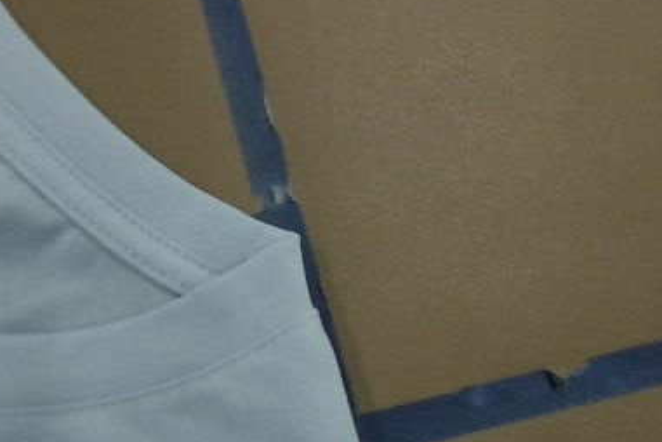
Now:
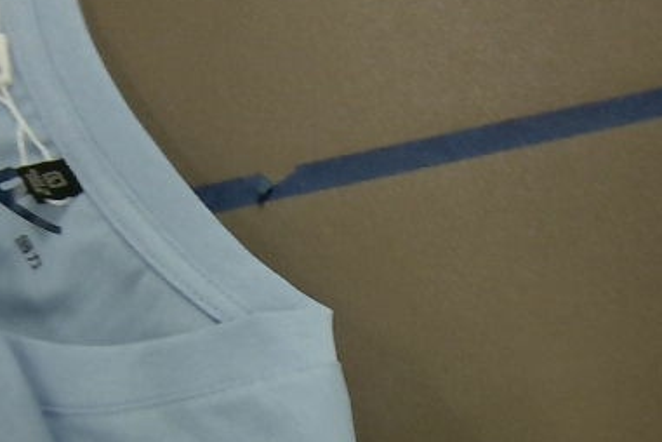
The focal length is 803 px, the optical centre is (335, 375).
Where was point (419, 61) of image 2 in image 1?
out of view
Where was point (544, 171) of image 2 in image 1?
out of view
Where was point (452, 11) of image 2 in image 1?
out of view
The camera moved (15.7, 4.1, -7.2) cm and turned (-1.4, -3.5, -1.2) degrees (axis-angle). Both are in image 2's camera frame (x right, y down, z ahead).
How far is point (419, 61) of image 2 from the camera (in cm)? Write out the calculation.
Match in image 1: out of view, so can't triangulate
Depth by eye ≈ 25.5 cm
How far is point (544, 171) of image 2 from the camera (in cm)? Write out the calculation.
Match in image 1: out of view, so can't triangulate
Depth by eye ≈ 24.4 cm
